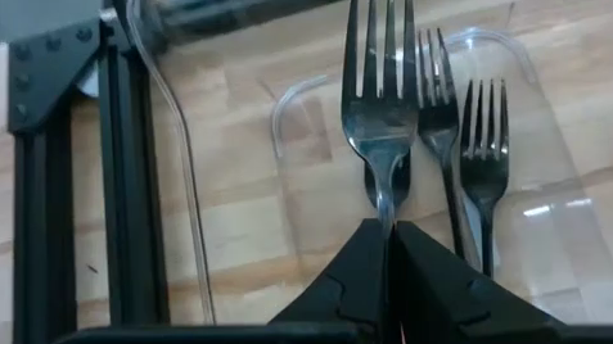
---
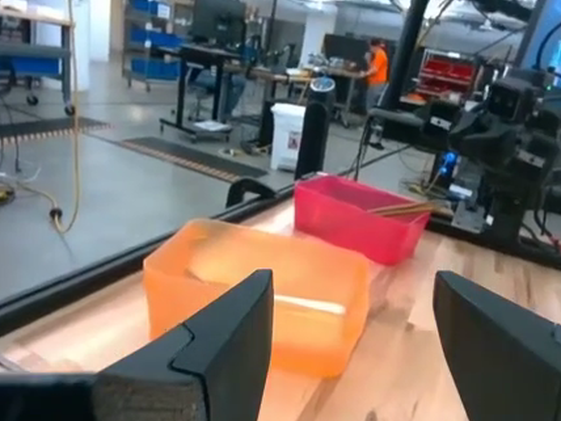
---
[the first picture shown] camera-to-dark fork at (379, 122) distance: 125 mm
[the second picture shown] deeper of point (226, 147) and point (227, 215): Point (226, 147)
